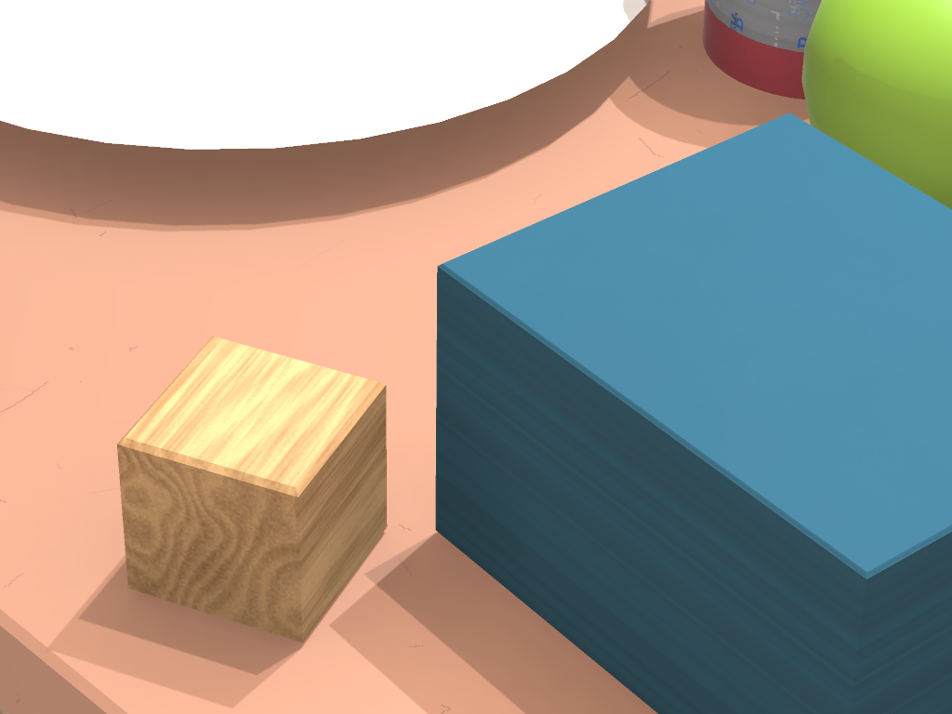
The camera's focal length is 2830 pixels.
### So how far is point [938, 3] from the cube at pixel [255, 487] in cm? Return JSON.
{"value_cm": 22.5}

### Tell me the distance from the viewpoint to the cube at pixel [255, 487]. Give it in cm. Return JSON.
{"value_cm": 58.4}

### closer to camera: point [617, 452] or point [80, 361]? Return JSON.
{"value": "point [617, 452]"}

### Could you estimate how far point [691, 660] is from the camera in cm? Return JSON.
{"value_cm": 57.1}

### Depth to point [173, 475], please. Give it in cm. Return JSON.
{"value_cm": 59.2}

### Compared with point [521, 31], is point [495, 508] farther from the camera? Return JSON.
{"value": false}

